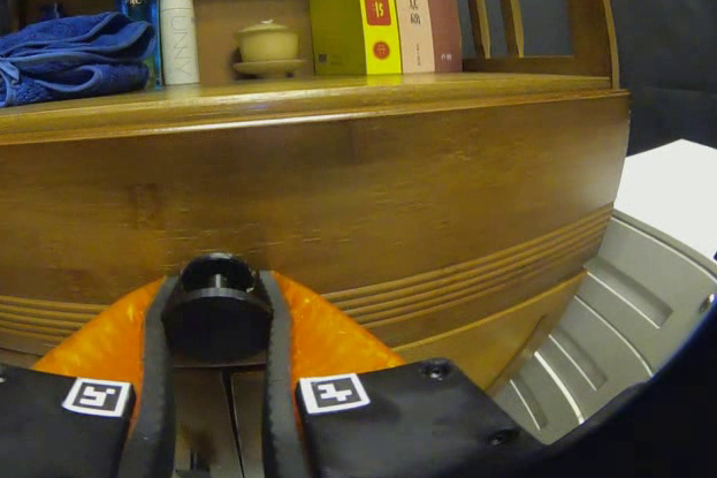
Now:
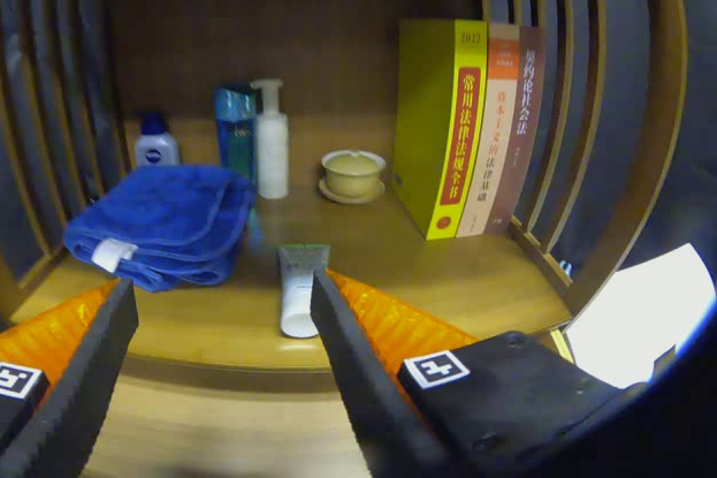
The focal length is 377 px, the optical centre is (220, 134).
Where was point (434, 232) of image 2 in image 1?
[373, 63]
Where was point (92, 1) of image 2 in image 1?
out of view
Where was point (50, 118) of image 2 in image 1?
out of view
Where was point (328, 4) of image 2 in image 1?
out of view
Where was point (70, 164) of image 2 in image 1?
out of view
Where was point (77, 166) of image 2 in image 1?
out of view
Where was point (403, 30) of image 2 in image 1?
out of view
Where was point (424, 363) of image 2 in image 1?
on the gripper
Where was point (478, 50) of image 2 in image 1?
out of view
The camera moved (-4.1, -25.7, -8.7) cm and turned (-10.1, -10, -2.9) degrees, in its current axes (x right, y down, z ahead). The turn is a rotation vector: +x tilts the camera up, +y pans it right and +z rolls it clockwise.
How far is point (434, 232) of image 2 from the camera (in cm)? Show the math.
Match in image 1: (373, 63)
Lens distortion: too large to triangulate
Depth ≈ 38.0 cm
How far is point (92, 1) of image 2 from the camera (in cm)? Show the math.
Match in image 1: out of view, so can't triangulate
Depth ≈ 48.3 cm
